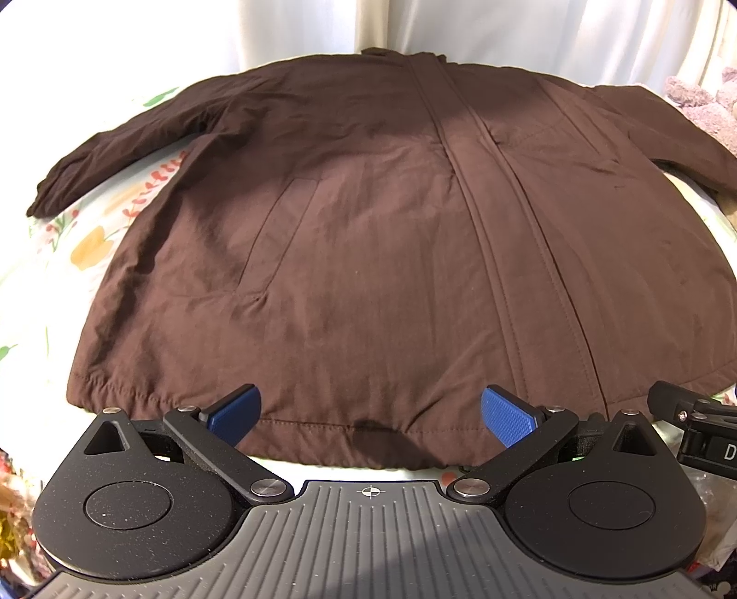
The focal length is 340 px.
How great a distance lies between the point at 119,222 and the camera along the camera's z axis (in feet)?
0.74

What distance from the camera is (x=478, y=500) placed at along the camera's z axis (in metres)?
0.06

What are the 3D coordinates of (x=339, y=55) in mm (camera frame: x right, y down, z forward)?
(-31, -283, 318)

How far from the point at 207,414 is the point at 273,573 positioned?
0.197 ft

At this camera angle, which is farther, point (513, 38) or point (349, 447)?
point (513, 38)

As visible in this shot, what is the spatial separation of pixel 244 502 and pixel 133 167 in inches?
13.55

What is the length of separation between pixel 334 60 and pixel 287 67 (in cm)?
5.2

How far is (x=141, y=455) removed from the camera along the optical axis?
0.06m

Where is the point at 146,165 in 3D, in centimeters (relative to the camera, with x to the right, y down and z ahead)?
(-21.2, -13.4, 26.3)

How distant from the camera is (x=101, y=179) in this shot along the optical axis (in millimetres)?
250

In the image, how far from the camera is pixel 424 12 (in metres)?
0.28

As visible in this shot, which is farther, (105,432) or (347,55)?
(347,55)

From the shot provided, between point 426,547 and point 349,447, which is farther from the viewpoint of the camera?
point 349,447

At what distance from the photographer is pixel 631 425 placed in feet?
0.23

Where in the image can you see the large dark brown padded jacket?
(369,231)

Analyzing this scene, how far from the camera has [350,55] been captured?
1.036ft

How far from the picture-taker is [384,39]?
32.4 cm

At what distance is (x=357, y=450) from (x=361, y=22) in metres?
0.42
